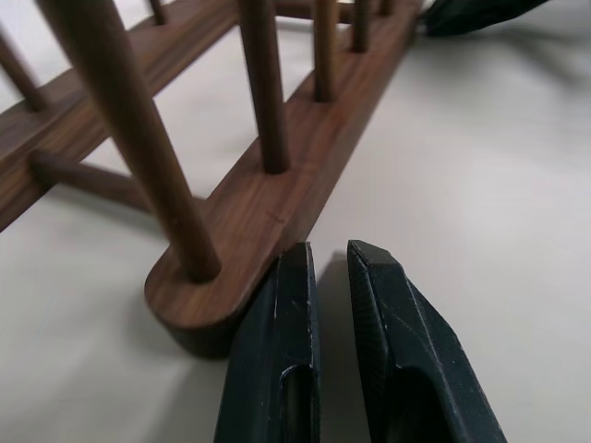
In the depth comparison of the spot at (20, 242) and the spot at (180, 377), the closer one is the spot at (180, 377).
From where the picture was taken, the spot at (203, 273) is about 80 millimeters away.
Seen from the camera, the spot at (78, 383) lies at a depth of 89 millimeters.
